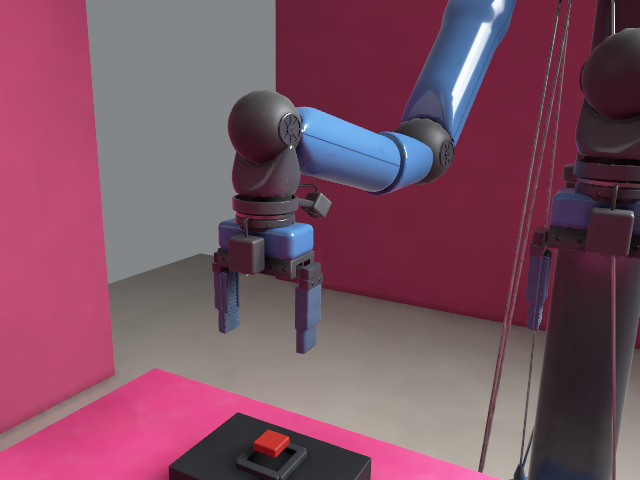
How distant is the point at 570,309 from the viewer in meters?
1.079

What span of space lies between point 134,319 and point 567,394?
98.39 inches

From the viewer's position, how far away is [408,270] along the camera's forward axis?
3.326m

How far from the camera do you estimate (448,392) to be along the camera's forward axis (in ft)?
7.658

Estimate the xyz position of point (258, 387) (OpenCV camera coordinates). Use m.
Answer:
(-0.267, 0.641, 2.345)

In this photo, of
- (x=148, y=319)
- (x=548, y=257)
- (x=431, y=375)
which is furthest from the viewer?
(x=148, y=319)

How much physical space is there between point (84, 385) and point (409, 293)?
6.253 ft

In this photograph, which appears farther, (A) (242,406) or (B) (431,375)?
(B) (431,375)

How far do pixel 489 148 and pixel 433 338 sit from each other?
1077mm

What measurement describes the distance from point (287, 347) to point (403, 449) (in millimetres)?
2115

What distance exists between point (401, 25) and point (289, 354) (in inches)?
75.42

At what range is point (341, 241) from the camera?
351.0cm

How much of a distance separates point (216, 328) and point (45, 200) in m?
1.222

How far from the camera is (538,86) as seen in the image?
2775mm

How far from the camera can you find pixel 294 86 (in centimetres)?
344.7

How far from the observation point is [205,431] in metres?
0.691

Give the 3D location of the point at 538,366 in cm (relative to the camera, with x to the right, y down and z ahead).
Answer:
(104.7, 60.6, 258.8)

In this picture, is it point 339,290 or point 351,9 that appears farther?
point 339,290

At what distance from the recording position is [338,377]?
8.024 feet

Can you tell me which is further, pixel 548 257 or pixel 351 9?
pixel 351 9

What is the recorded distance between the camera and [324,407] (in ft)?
7.214

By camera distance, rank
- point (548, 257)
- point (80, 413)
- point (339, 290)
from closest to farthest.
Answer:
point (548, 257) < point (80, 413) < point (339, 290)

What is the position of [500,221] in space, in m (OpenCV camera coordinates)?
(1.004, -0.103, 3.002)
